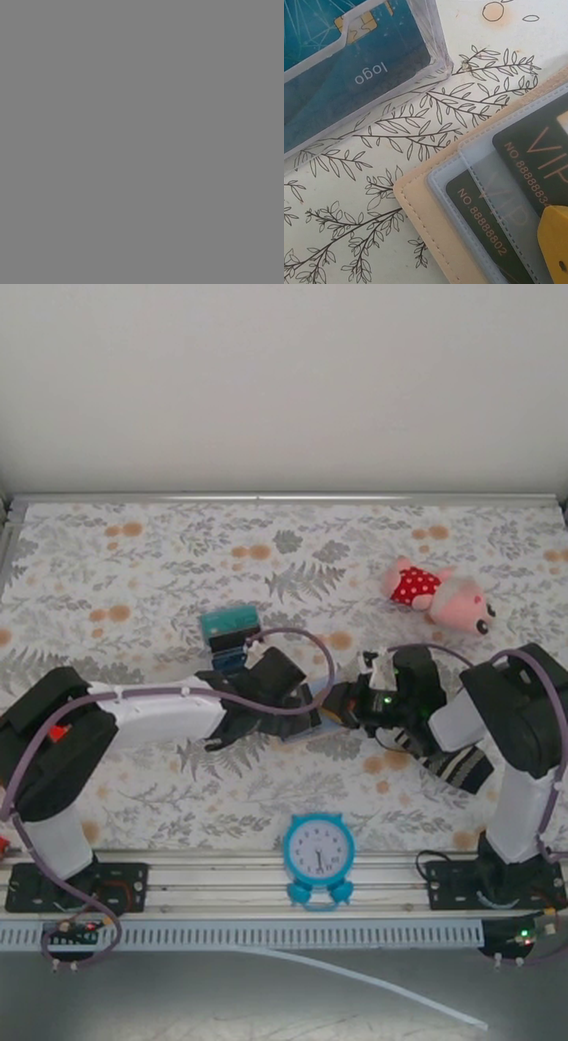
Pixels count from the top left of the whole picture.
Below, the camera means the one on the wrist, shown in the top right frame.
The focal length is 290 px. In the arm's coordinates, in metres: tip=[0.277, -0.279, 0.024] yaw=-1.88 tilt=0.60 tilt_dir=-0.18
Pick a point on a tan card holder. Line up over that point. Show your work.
Tan card holder: pixel (435, 220)
Where the gripper would land: (404, 213)
Offset right in the picture: about 0.011 m
Offset up in the picture: about -0.003 m
Picture right, in the arm's axes = (cos(yaw), sin(yaw)) = (cos(-1.88), sin(-1.88)) = (-0.304, -0.953)
Picture up, in the arm's axes = (-sin(yaw), cos(yaw)) = (0.953, -0.304)
Move = offset right * picture right + offset up * picture up = 0.011 * (-0.304, -0.953) + (-0.003) * (0.953, -0.304) = (-0.006, -0.010) m
Target = tip + move = (0.277, -0.279) + (-0.006, -0.010) = (0.271, -0.289) m
Length of the move = sqrt((-0.006)^2 + (-0.010)^2) = 0.012 m
Lined up before the move (within 0.02 m)? 0.012 < 0.02, so yes
